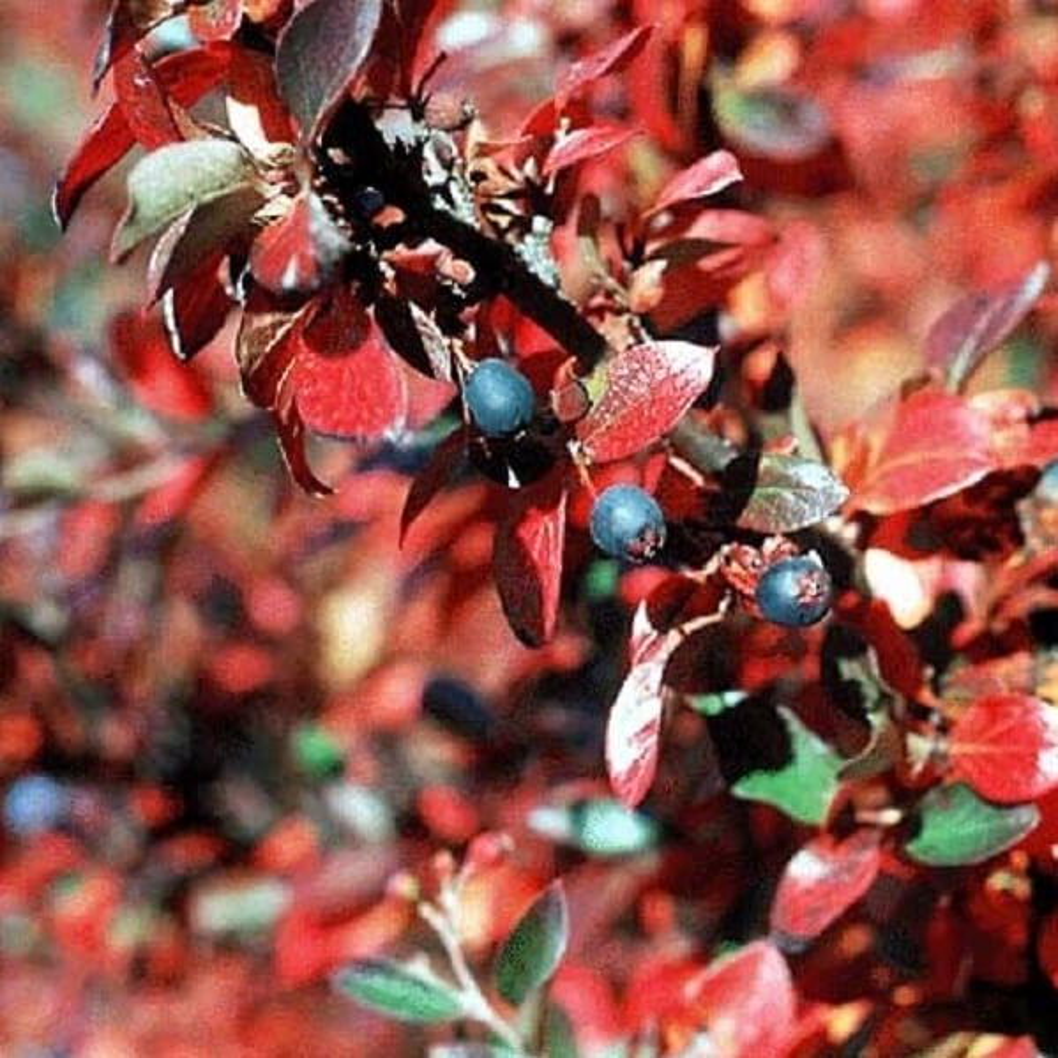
Query: Quick check: the green leaf at (x=965, y=827) wider than 2 cm?
a: Yes
b: No
Result: b
Query: How far from the camera would you say the red leaf at (x=638, y=714) is?
a: 24.1 cm
b: 35.4 cm
Result: b
Query: Tell me the distance between the camera and the ripe blue berry at (x=627, y=523).
a: 68.0 cm
b: 34.0 cm
c: 17.0 cm
Result: b
Query: longest dimension the red leaf at (x=638, y=714)
a: 1.0 cm
b: 0.4 cm
c: 2.1 cm
Result: c
